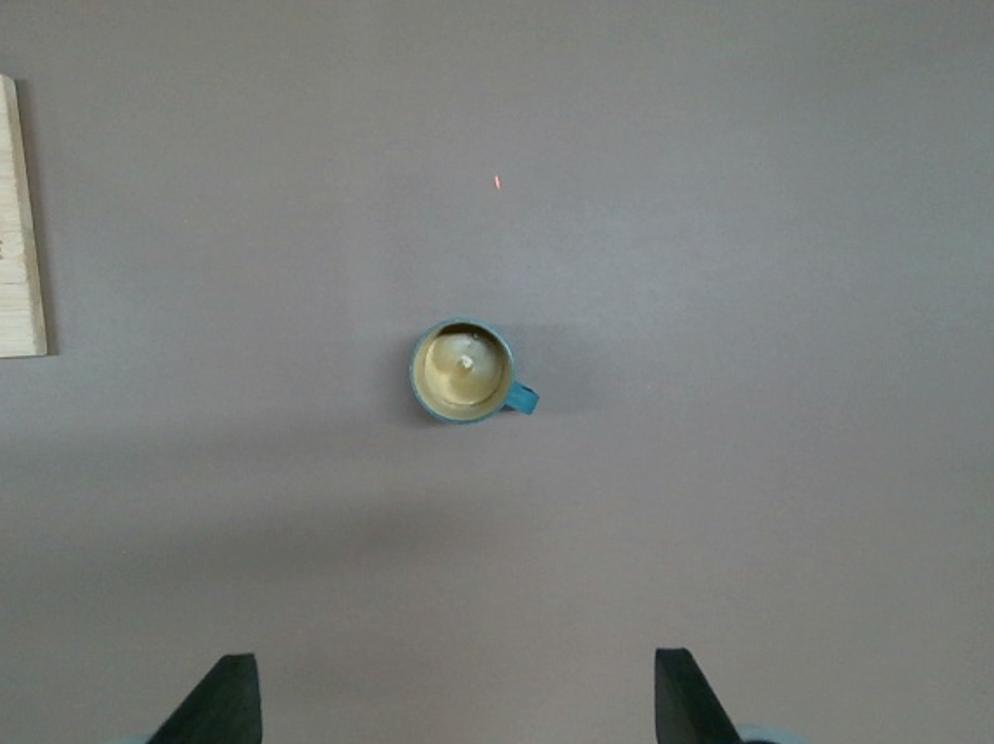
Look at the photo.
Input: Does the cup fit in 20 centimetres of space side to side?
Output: Yes.
